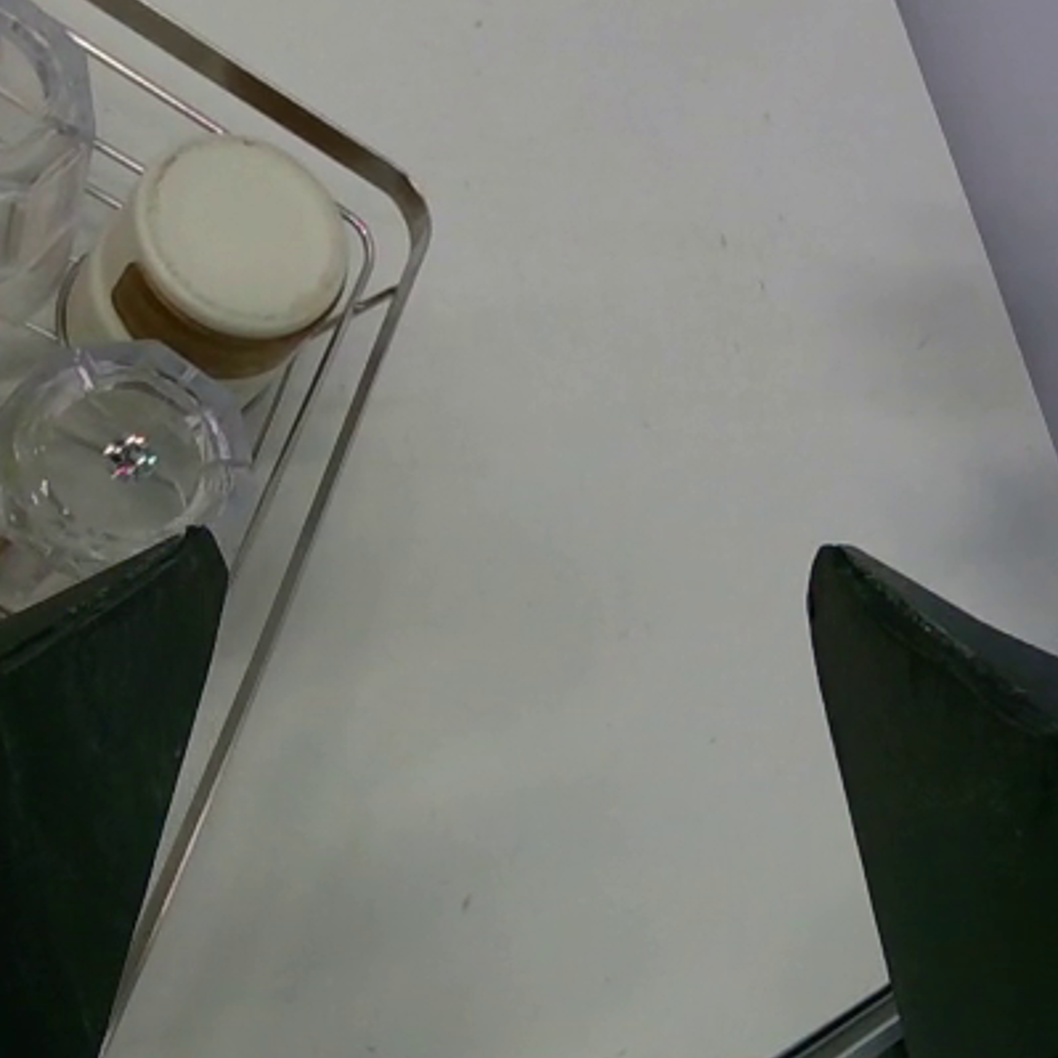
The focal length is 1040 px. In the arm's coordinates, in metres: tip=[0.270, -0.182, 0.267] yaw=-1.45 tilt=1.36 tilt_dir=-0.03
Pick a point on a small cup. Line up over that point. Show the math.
Small cup: pixel (224, 266)
Where the gripper would land: (94, 753)
Error right in the image ~ -0.013 m (as if seen from straight overhead; perspective puts the point's pixel right of the landing spot)
Error up in the image ~ 0.122 m
Image right, in the arm's axes = (cos(yaw), sin(yaw)) = (cos(-1.45), sin(-1.45)) = (0.121, -0.993)
Image up, in the arm's axes = (-sin(yaw), cos(yaw)) = (0.993, 0.121)
Move = error right * image right + error up * image up = -0.013 * (0.121, -0.993) + 0.122 * (0.993, 0.121) = (0.120, 0.028) m
New position = tip + move = (0.270, -0.182) + (0.120, 0.028) = (0.390, -0.154) m
Length of the move = sqrt(0.120**2 + 0.028**2) = 0.123 m
Lined up to begin with (within 0.02 m)? 0.123 >= 0.02, so no
